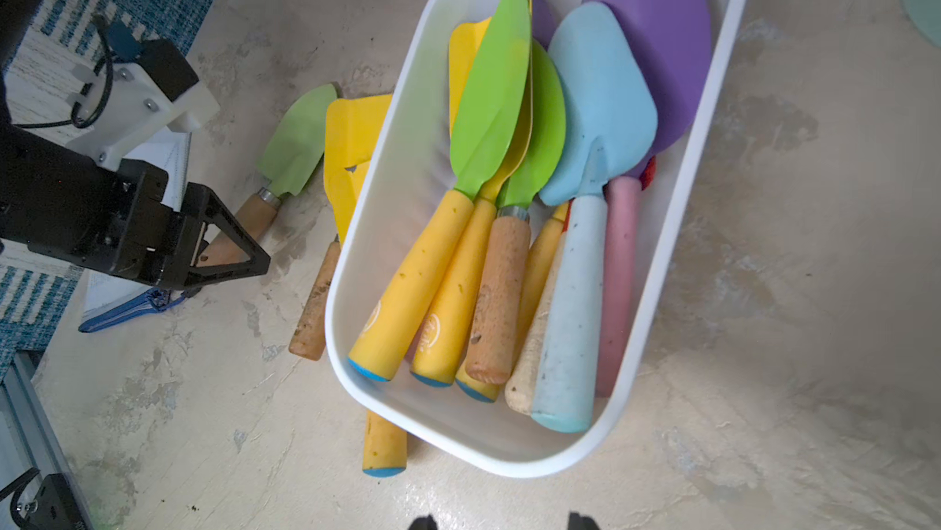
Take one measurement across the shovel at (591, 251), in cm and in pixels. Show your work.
True size ~ 18.6 cm
Opposite edges: (580, 431), (608, 7)
Size in the image = sqrt((608 - 580)**2 + (431 - 7)**2) = 425 px
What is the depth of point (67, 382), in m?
0.455
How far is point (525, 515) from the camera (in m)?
0.221
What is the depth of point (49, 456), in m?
0.439
